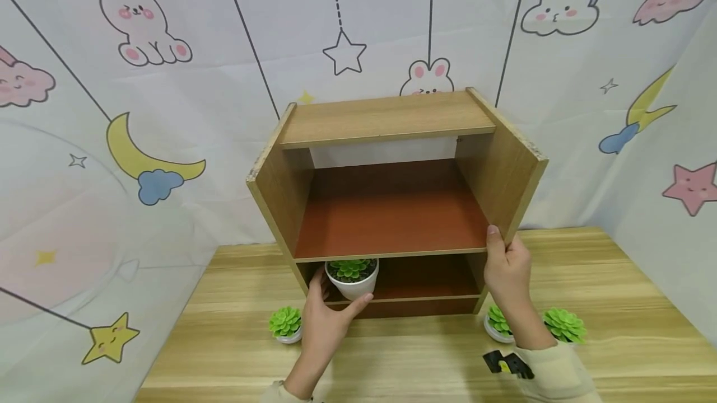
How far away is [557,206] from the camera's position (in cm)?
64.3

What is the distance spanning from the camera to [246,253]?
0.727 m

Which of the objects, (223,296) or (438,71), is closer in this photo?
(438,71)

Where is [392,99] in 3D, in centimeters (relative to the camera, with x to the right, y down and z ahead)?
(5.1, -19.9, 48.2)

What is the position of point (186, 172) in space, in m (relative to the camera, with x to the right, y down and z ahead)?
(-0.380, -0.070, 0.589)

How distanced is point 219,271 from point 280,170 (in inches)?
17.85

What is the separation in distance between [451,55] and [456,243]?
33.6cm

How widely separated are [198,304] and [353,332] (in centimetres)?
35.7

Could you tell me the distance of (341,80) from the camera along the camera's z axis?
470 mm

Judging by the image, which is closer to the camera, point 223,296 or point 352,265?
point 352,265

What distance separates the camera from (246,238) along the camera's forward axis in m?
0.753

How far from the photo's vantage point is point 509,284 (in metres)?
0.361

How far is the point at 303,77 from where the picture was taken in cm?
46.4

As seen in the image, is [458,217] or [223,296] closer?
[458,217]

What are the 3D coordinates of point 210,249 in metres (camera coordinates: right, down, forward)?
(-0.400, 0.141, 0.718)

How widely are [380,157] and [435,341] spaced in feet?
1.341

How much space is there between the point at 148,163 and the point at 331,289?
45.7cm

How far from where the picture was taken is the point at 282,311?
515 mm

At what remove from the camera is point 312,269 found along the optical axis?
46.7cm

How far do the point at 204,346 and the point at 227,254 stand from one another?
251 millimetres

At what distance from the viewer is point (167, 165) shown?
575mm
